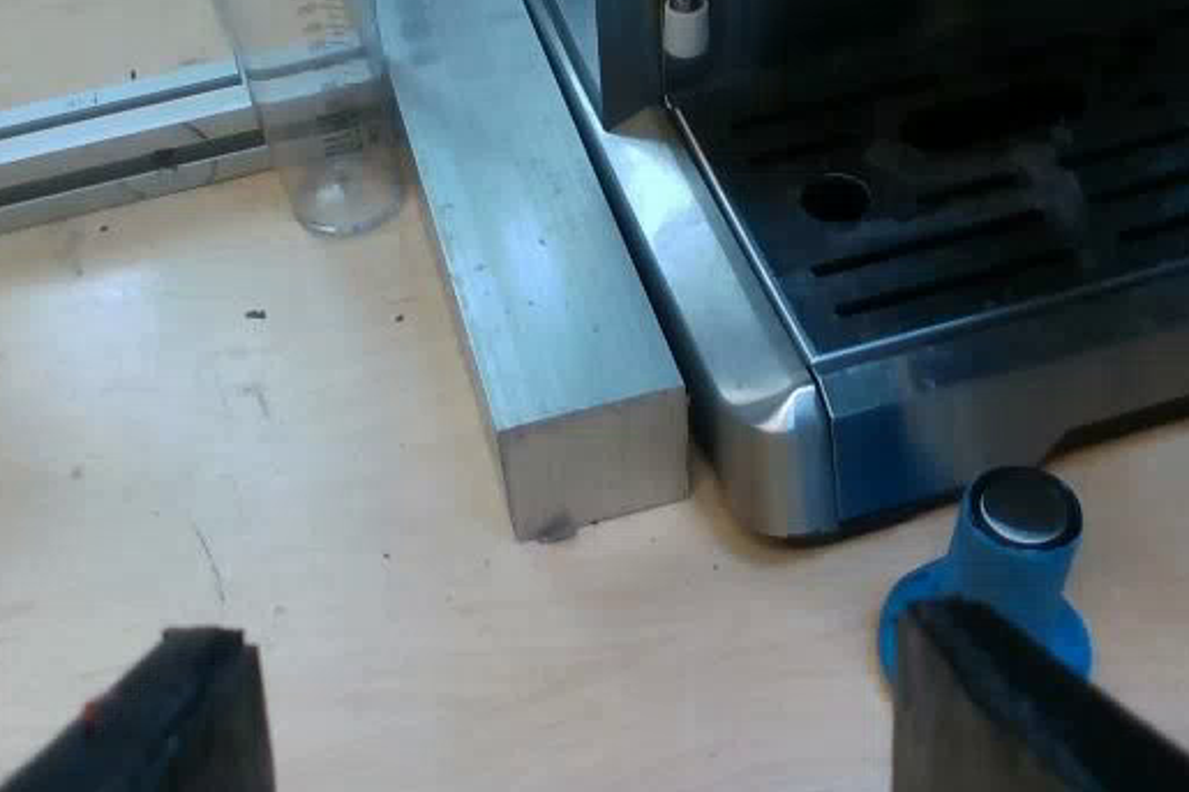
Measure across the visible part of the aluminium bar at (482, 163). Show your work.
True span: about 5.0 cm
Edges: (420, 181), (578, 136)
Apparent span = sqrt((578 - 420)^2 + (181 - 136)^2) = 164 px
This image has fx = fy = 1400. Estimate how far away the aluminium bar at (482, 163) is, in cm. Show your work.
Depth = focal length * true span / apparent span = 1400 * 5.0 / 164 = 42.7 cm
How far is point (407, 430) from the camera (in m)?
0.428
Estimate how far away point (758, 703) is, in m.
0.359
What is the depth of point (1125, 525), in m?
0.382
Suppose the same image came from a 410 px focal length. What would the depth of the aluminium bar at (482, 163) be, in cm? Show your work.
Depth = focal length * true span / apparent span = 410 * 5.0 / 164 = 12.5 cm
